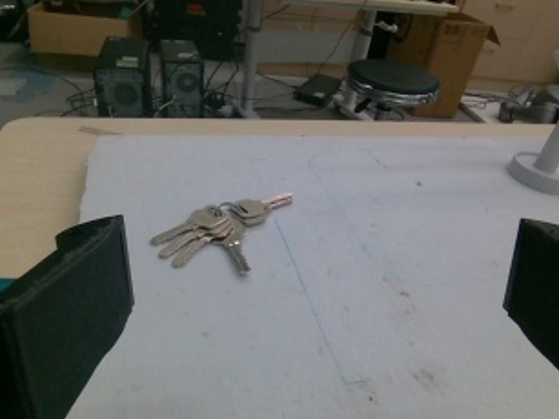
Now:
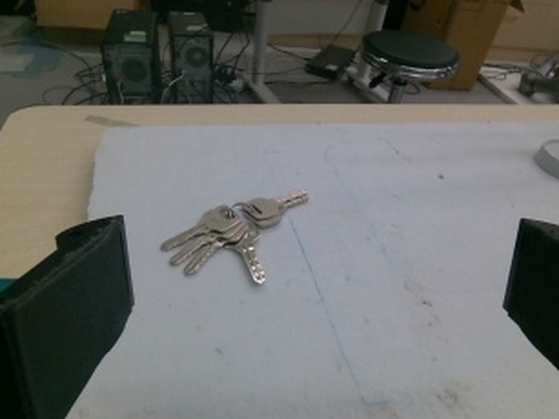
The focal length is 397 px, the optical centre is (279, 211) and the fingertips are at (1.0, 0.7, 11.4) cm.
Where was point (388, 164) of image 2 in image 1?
[369, 172]
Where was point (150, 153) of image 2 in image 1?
[141, 159]
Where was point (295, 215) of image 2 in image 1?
[280, 215]
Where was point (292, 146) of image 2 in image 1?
[277, 155]
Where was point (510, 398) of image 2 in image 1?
[483, 377]
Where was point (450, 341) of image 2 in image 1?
[426, 327]
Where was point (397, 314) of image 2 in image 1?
[376, 303]
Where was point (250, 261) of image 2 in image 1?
[236, 254]
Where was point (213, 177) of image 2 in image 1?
[202, 181]
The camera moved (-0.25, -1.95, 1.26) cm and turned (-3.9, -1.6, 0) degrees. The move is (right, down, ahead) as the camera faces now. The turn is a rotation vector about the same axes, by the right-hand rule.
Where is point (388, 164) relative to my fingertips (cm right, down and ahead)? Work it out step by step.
Match in image 1: (369, 172)
Lens distortion: small
Corrected for the turn = (369, 172) rotated by (3.9, 1.6, 0) degrees = (382, 144)
Parallax in y = 144 - 164 = -20 px
Pixels from centre = 144 - 211 = -67 px
Depth = (focal length * move down - pixels from centre * move ahead) / parallax = (397 * (-1.95) - (-67) * 1.26) / (-20) = (-774.15 - (-84.42)) / (-20) = -689.73 / (-20) = 34.5 cm
Right of the camera ~ 9.6 cm
Down from the camera ~ -4.0 cm
From the fingertips = (right, down, depth) - fingertips = (9.6, -4.0, 34.5) - (1.0, 0.7, 11.4) = (8.6, -4.7, 23.1) cm
Between the fingers? no
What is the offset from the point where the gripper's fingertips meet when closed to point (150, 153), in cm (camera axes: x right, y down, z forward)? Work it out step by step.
Match in image 1: (141, 159)
Lens distortion: small
Corrected for the turn = (141, 159) rotated by (3.9, 1.6, 0) degrees = (152, 132)
Parallax in y = 132 - 153 = -21 px
Pixels from centre = 132 - 211 = -79 px
Depth = (focal length * move down - pixels from centre * move ahead) / parallax = (397 * (-1.95) - (-79) * 1.26) / (-21) = (-774.15 - (-99.54)) / (-21) = -674.61 / (-21) = 32.1 cm
Right of the camera = (x - centre x) * depth / focal length = (150 - 279) * 32.1 / 397 = -10.4 cm
Down from the camera = (y - centre y) * depth / focal length = (153 - 211) * 32.1 / 397 = -4.7 cm
From the fingertips = (right, down, depth) - fingertips = (-10.4, -4.7, 32.1) - (1.0, 0.7, 11.4) = (-11.4, -5.4, 20.7) cm
Between the fingers? no
